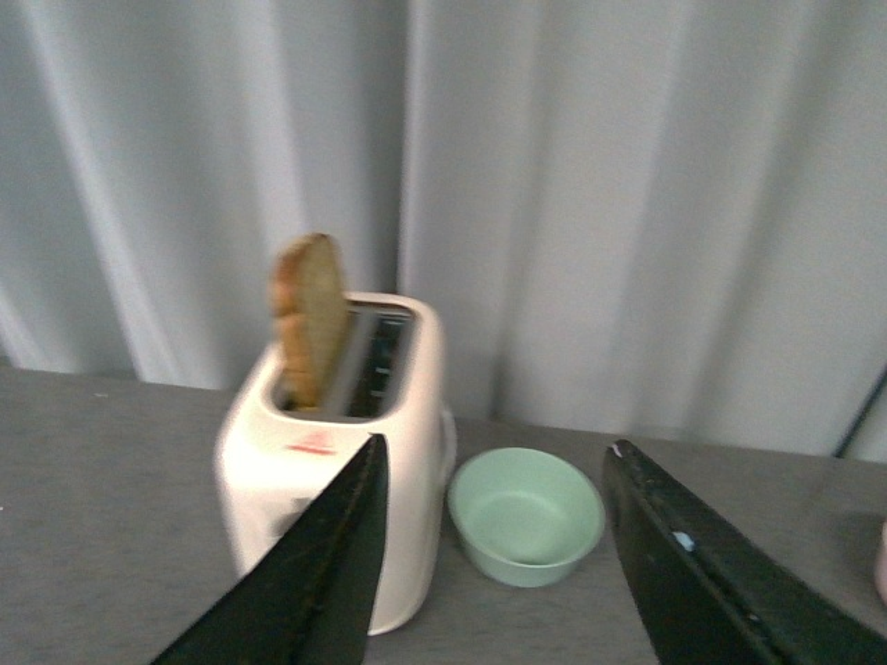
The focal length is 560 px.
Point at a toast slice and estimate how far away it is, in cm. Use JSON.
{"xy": [309, 305], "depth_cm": 36.5}
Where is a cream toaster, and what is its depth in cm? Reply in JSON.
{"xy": [279, 453], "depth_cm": 31.4}
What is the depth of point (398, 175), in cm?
48.6
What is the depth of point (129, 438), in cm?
55.5
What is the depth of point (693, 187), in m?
0.458
